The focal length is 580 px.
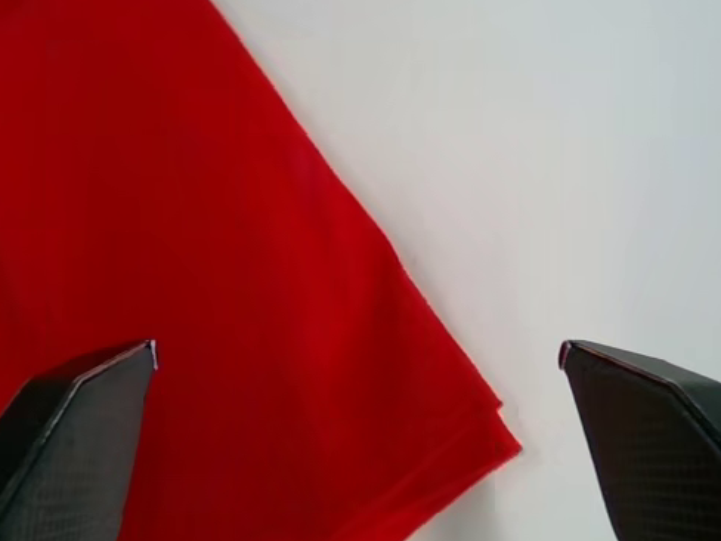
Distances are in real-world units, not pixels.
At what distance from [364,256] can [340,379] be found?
3.0 cm

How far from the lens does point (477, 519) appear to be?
0.127 metres

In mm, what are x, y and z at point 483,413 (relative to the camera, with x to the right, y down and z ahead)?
(27, 32, 130)

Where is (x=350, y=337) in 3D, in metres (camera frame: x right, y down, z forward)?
(-0.002, 0.015, 0.133)

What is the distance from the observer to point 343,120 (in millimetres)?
166

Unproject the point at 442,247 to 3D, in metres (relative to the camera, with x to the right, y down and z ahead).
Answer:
(0.021, -0.006, 0.151)

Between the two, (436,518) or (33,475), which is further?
(436,518)

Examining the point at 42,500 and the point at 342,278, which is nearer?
the point at 42,500

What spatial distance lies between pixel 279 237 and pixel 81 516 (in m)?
0.081

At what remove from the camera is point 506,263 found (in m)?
0.149

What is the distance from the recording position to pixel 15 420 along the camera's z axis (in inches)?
2.48

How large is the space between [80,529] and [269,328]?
6.6 cm

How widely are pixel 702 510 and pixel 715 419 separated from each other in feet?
0.035

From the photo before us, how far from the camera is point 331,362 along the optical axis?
0.130m

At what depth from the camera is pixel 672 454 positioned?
7.1cm

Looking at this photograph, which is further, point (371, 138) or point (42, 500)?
point (371, 138)

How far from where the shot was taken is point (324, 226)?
14.2 centimetres

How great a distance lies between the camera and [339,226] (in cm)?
14.3

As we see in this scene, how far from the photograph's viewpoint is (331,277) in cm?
13.7

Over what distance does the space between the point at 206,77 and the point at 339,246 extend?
6.0 cm

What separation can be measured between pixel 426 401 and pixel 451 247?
4.2 centimetres
